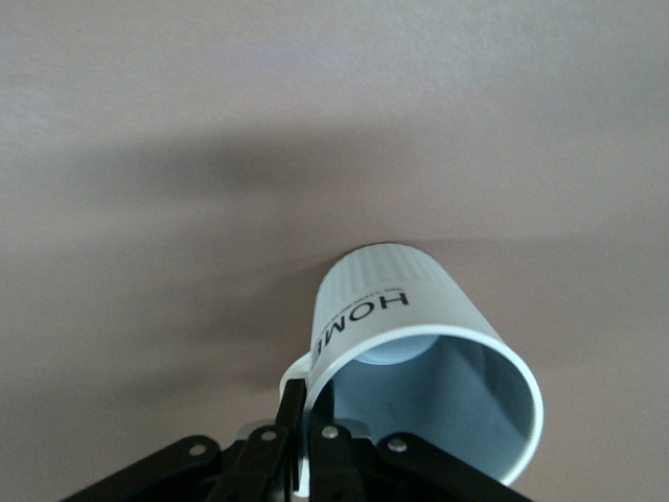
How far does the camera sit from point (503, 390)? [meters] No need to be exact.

0.16 m

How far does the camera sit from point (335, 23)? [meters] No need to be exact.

0.18 m

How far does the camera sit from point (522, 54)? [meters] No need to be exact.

0.18 m

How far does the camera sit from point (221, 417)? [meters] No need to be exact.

0.27 m

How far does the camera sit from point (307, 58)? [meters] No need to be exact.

0.19 m

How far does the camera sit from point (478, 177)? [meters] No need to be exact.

0.20 m

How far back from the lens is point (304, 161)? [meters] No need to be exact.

0.20 m

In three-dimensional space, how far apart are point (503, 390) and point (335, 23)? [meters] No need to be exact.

0.17 m

